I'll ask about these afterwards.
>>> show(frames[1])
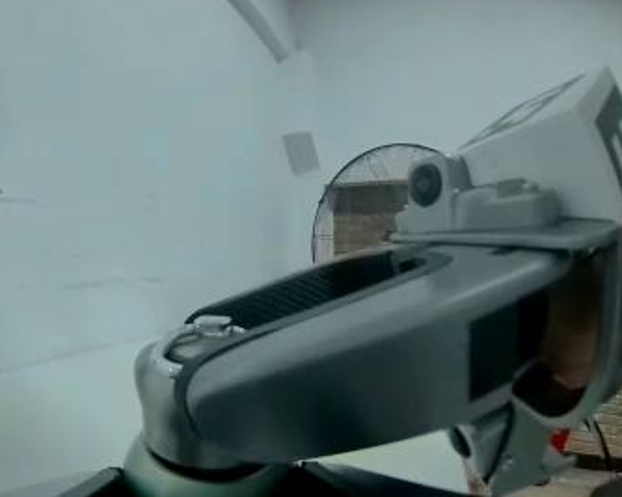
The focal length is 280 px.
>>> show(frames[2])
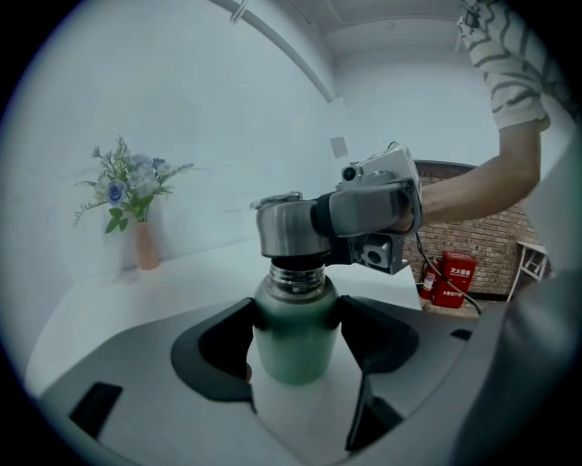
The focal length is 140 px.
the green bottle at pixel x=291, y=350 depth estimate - 3.5 inches
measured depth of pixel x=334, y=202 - 2.6 inches
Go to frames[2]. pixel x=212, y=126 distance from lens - 15.4 inches
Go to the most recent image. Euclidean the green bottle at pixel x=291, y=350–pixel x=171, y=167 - 20.7 inches
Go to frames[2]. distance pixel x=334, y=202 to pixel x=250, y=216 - 22.6 inches
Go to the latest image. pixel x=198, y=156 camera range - 15.0 inches
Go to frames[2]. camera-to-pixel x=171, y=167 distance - 12.6 inches
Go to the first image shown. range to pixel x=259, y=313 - 4.7 inches
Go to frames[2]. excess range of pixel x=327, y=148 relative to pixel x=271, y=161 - 21.3 inches
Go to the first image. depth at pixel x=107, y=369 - 13.2 inches
